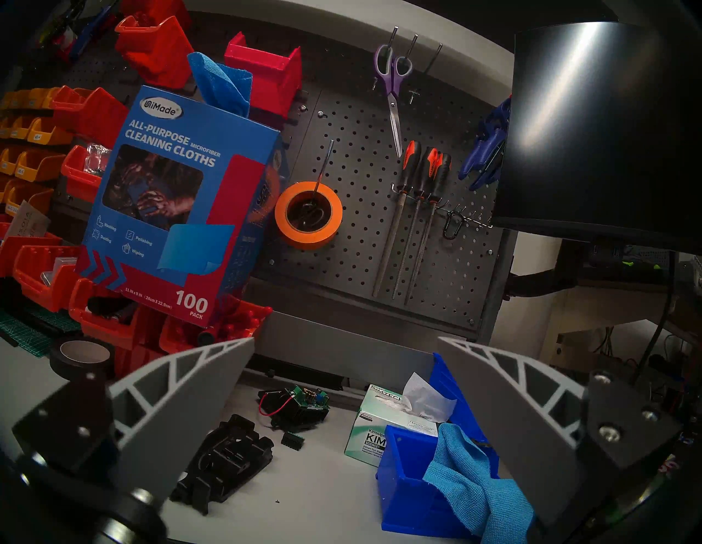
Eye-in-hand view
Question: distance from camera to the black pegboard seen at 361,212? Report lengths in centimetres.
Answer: approximately 51 cm

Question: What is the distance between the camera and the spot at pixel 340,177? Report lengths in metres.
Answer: approximately 0.51 m

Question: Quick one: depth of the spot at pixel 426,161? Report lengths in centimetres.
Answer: approximately 50 cm

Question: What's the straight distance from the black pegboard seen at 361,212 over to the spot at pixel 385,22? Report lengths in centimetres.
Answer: approximately 59 cm

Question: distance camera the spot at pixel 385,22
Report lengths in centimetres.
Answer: approximately 63 cm

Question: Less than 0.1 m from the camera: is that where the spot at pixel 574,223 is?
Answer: no

